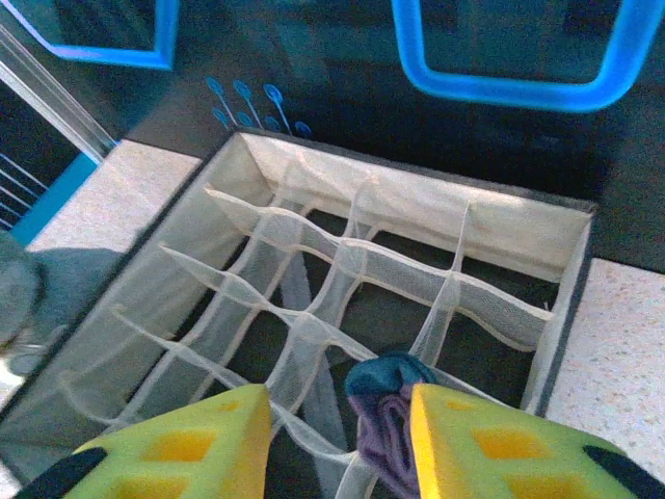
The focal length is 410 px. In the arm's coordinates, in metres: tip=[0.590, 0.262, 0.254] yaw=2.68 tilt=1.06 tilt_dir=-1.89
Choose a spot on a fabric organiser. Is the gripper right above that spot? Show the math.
Fabric organiser: at (416, 203)
Where the gripper would land: (408, 470)
Error right in the picture ≈ 0.025 m
Error up in the picture ≈ 0.177 m
Picture right, in the arm's axes = (cos(yaw), sin(yaw)) = (cos(2.68), sin(2.68)) = (-0.895, 0.445)
Picture up, in the arm's axes = (-sin(yaw), cos(yaw)) = (-0.445, -0.895)
Move = error right × picture right + error up × picture up = 0.025 × (-0.895, 0.445) + 0.177 × (-0.445, -0.895) = (-0.101, -0.147) m
Target = tip + move = (0.590, 0.262) + (-0.101, -0.147) = (0.489, 0.115) m
Length of the move = √((-0.101)² + (-0.147)²) = 0.178 m
Lined up (within 0.02 m)? 0.178 ≥ 0.02, so no
